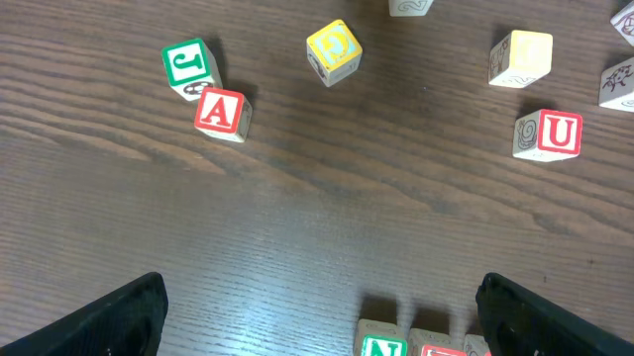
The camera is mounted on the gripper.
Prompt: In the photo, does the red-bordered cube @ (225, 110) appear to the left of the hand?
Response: Yes

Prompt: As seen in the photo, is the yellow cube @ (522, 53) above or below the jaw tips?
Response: Above

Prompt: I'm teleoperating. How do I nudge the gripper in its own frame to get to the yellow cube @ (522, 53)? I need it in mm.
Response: right 145, up 52, forward 173

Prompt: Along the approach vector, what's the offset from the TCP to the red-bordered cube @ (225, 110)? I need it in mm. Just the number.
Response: 150

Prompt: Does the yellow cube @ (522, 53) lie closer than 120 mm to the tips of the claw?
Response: No

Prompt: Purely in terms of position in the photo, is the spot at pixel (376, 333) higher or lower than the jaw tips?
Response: Lower

